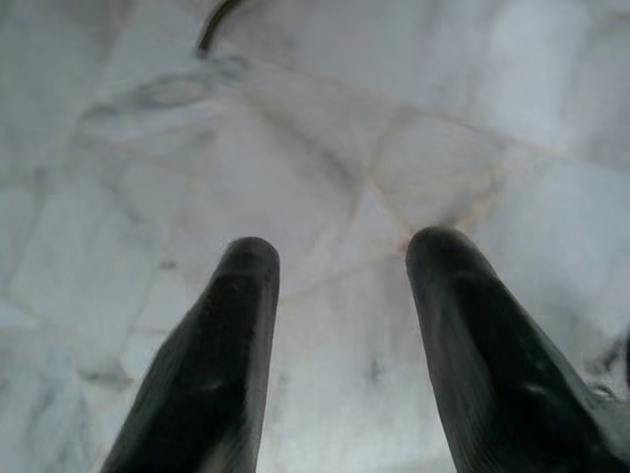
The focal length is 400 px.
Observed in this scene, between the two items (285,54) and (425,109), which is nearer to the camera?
(425,109)

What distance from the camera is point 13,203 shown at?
88.2 cm

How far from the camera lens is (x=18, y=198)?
88.2 centimetres

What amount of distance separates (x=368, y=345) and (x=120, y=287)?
511 mm

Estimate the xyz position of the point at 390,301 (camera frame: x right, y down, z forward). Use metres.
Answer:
(0.117, 0.105, 0.646)

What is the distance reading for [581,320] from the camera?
581mm

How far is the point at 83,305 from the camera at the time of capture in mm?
816

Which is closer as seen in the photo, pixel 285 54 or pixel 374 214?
pixel 374 214

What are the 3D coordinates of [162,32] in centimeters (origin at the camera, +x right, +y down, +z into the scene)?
(-33.8, -44.6, 86.9)

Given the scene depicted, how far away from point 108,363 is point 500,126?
843 millimetres

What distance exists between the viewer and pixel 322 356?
2.160ft

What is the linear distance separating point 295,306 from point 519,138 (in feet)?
1.51

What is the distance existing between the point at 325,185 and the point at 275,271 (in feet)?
2.02

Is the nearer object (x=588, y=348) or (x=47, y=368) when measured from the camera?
(x=588, y=348)

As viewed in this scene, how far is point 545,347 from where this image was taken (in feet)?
0.20

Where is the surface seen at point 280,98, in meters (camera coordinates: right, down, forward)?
(-0.077, -0.280, 0.810)

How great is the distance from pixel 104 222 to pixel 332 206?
1.609ft

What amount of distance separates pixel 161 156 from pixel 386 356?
0.60 meters

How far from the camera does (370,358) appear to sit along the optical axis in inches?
25.18

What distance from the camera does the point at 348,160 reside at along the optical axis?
71.1 centimetres

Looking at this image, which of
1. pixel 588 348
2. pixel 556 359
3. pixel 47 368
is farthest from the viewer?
pixel 47 368

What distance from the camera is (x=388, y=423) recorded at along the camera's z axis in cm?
61.7

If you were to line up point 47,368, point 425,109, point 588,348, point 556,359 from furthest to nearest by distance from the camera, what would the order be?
point 47,368 > point 425,109 > point 588,348 > point 556,359
